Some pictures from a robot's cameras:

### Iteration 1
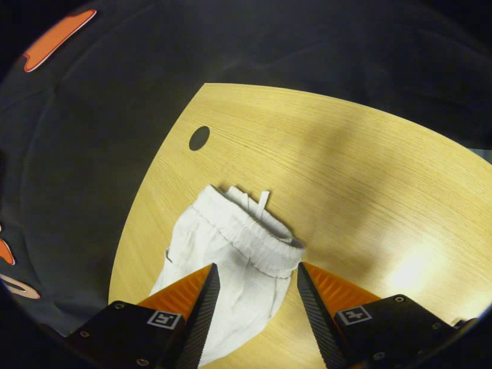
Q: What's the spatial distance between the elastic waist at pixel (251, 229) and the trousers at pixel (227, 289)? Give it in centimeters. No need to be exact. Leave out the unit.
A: 8
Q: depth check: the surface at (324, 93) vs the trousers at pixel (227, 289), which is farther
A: surface at (324, 93)
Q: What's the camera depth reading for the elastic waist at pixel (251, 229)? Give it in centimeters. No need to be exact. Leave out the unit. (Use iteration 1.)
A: 19

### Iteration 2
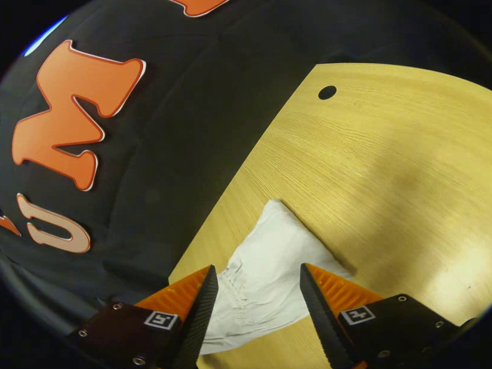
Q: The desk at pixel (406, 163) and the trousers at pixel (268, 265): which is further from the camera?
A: trousers
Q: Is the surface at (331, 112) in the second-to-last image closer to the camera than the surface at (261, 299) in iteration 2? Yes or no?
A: yes
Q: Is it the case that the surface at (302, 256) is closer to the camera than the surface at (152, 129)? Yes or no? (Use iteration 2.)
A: yes
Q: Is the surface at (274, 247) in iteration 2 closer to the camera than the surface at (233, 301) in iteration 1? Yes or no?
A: no
